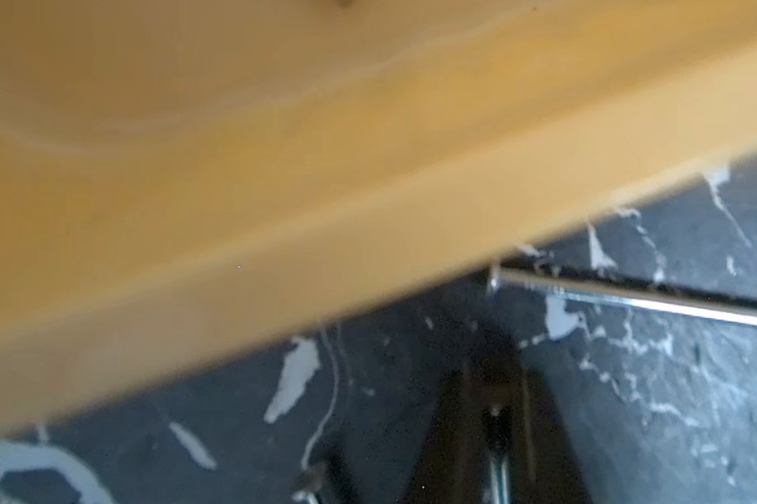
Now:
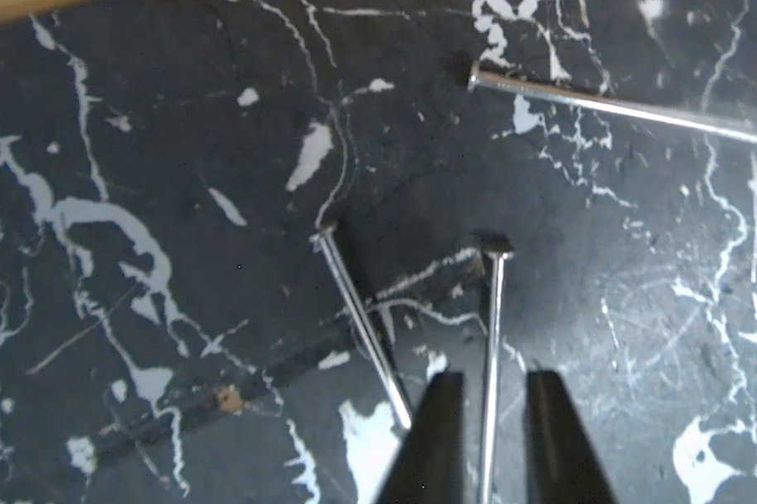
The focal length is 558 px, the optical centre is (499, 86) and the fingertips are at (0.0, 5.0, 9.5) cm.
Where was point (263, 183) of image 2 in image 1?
[236, 414]
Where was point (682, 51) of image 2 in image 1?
out of view
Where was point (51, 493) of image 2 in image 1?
out of view
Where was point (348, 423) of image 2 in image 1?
out of view
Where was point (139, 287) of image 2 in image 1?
out of view
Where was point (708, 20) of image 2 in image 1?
out of view
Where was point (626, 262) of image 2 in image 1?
[696, 498]
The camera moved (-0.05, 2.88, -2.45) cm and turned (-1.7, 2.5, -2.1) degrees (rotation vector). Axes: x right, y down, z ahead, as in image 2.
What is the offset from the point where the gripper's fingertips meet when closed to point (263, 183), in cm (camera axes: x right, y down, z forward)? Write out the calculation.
In image 1: (236, 414)
Lens distortion: small
Corrected for the turn = (236, 414) rotated by (1.7, -2.5, 2.1) degrees = (199, 389)
Disparity in y = 389 - 183 = 206 px
Pixels from centre = 389 - 86 = 303 px
Depth = (focal length * move down - pixels from centre * move ahead) / disparity = (558 * 2.88 - 303 * (-2.45)) / 206 = (1607.04 - (-742.35)) / 206 = 2349.39 / 206 = 11.4 cm
Right of the camera = (x - centre x) * depth / focal length = (263 - 499) * 11.4 / 558 = -4.8 cm
Down from the camera = (y - centre y) * depth / focal length = (183 - 86) * 11.4 / 558 = 2.0 cm
From the fingertips = (right, down, depth) - fingertips = (-4.8, 2.0, 11.4) - (0.0, 5.0, 9.5) = (-4.8, -3.0, 1.9) cm
Between the fingers? no
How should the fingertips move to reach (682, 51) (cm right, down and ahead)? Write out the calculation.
In image 1: out of view, so can't triangulate
Estimated depth ≈ 12.4 cm
Right of the camera = (x - centre x) * depth / focal length = (682 - 499) * 12.4 / 558 = 4.1 cm
Down from the camera = (y - centre y) * depth / focal length = (51 - 86) * 12.4 / 558 = -0.8 cm
From the fingertips = (right, down, depth) - fingertips = (4.1, -0.8, 12.4) - (0.0, 5.0, 9.5) = (4.1, -5.8, 2.9) cm
Between the fingers? no
